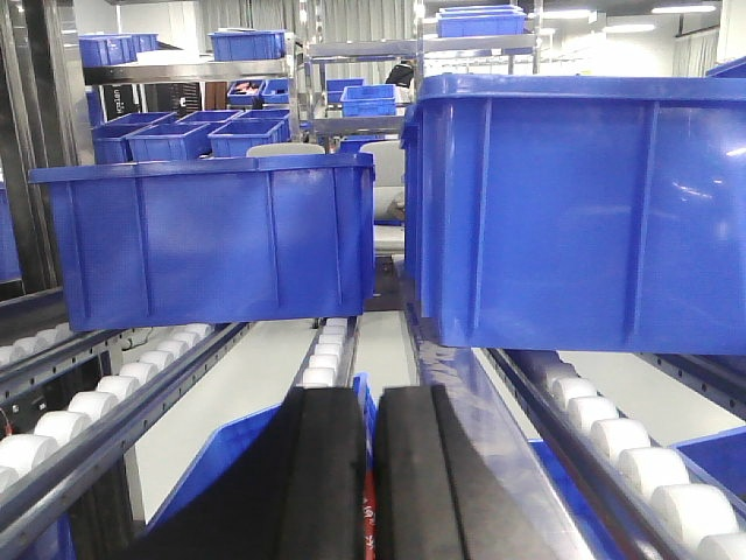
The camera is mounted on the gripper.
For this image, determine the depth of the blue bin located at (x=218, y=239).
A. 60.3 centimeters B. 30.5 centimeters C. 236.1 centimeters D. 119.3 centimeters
A. 60.3 centimeters
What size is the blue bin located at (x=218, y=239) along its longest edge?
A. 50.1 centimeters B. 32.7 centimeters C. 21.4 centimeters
B. 32.7 centimeters
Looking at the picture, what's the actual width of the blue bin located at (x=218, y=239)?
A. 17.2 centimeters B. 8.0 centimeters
A. 17.2 centimeters
